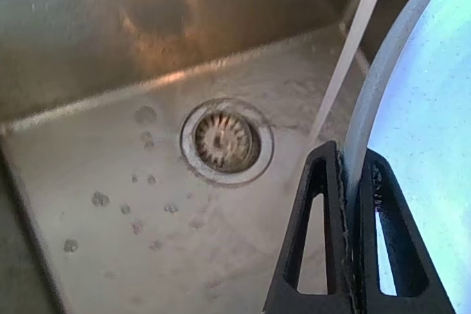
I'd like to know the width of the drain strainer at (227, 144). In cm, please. About 11.8 cm across.
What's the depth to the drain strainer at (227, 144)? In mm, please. It's roughly 588 mm from the lens.
